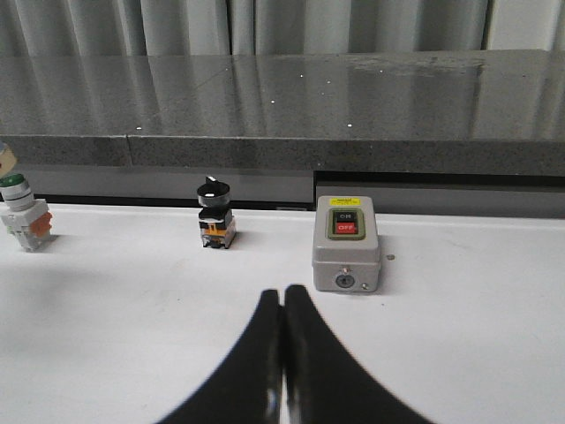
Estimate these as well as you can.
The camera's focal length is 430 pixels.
closer one (the spot at pixel (95, 17), the spot at pixel (202, 247)): the spot at pixel (202, 247)
nearest to cam (the spot at pixel (150, 30)|the spot at pixel (126, 125)): the spot at pixel (126, 125)
distance from the spot at pixel (202, 247) to the spot at pixel (126, 125): 20.0 cm
viewer distance to the spot at pixel (178, 148): 51.5 cm
closer: the spot at pixel (141, 155) or the spot at pixel (350, 327): the spot at pixel (350, 327)
point-to-point distance the spot at pixel (141, 155)–the spot at pixel (178, 148): 4.9 cm
measured distance the spot at pixel (350, 327) to the spot at pixel (150, 30): 97.1 cm
